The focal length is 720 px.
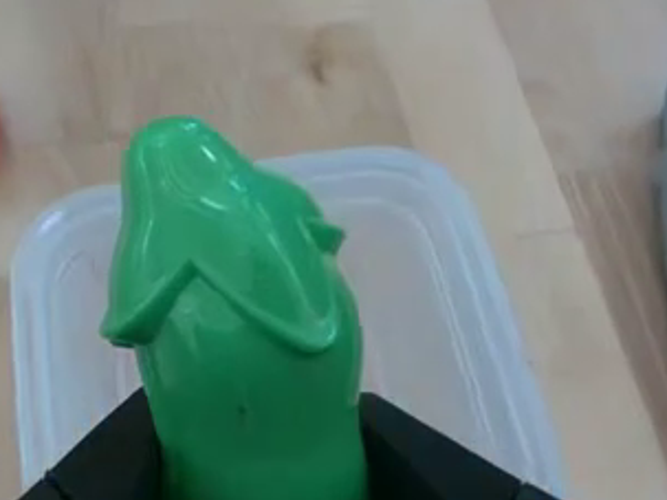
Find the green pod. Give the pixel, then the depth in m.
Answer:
(232, 399), 0.084 m

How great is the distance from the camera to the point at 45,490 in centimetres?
6.7

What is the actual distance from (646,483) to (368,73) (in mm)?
168

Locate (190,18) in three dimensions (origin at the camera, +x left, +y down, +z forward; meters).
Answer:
(0.056, -0.089, 0.277)

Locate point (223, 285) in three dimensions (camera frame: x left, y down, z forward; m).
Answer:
(0.013, 0.004, 0.085)

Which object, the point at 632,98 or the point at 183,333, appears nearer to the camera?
the point at 183,333

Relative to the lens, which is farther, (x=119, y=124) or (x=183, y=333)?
(x=119, y=124)

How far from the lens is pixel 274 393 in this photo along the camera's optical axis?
0.085m

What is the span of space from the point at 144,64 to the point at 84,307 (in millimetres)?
117

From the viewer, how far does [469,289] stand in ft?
0.648

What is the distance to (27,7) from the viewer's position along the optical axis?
267mm

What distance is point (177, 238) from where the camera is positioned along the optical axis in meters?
0.088

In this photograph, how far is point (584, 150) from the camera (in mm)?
281

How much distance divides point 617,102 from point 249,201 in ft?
0.779

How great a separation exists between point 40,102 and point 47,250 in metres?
0.100

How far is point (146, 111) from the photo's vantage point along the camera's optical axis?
25.7 cm

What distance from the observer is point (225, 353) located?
0.084 m

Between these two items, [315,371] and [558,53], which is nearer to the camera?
[315,371]
